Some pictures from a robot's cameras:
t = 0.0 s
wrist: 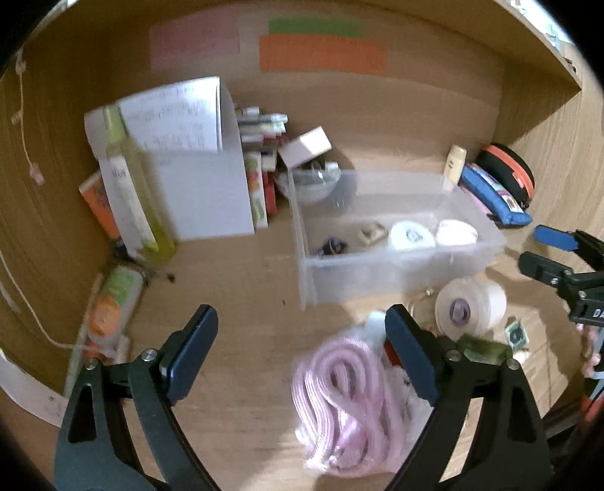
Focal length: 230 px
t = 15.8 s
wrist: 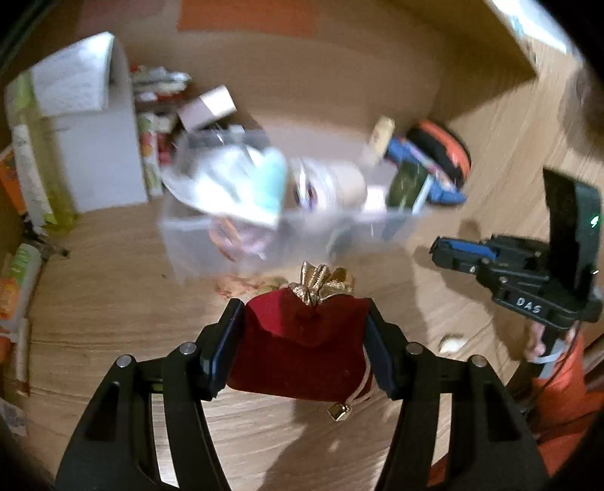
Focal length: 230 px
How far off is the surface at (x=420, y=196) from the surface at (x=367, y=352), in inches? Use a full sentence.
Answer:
Taking depth into account, the surface at (x=367, y=352) and the surface at (x=420, y=196) are 6.9 inches apart.
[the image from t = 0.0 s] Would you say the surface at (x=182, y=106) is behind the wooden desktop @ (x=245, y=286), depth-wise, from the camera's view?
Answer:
no
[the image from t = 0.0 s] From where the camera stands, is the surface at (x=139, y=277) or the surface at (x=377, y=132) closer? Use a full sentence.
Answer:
When the surface at (x=139, y=277) and the surface at (x=377, y=132) are compared by distance to the camera, the closer is the surface at (x=139, y=277).
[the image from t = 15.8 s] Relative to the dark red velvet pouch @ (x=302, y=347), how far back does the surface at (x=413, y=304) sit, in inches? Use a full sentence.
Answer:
With the dark red velvet pouch @ (x=302, y=347) set to zero depth, the surface at (x=413, y=304) sits at 5.2 inches.
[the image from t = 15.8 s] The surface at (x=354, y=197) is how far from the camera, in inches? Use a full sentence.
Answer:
From where the picture was taken, the surface at (x=354, y=197) is about 8.2 inches away.
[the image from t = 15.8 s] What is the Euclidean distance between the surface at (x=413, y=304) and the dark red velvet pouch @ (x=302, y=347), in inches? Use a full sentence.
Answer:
The direct distance between the surface at (x=413, y=304) and the dark red velvet pouch @ (x=302, y=347) works out to 7.2 inches.
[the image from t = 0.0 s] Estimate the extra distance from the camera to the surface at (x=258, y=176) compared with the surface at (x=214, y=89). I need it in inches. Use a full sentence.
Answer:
The difference in camera distance, the surface at (x=258, y=176) minus the surface at (x=214, y=89), is 5.3 inches.
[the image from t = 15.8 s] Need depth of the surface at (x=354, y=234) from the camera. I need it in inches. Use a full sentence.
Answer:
The scene depth at the surface at (x=354, y=234) is 8.4 inches.
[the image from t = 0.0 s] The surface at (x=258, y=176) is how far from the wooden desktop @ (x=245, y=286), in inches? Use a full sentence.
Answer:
The segment joining the wooden desktop @ (x=245, y=286) and the surface at (x=258, y=176) has a length of 5.5 inches.
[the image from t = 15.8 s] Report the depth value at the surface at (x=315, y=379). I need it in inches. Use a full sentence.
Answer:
Relative to the camera, the surface at (x=315, y=379) sits at a depth of 3.5 inches.
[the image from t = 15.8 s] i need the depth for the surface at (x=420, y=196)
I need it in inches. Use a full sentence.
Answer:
The range from the camera to the surface at (x=420, y=196) is 8.1 inches.
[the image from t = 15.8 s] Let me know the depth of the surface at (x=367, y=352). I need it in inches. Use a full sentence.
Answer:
In camera coordinates, the surface at (x=367, y=352) has a depth of 3.6 inches.
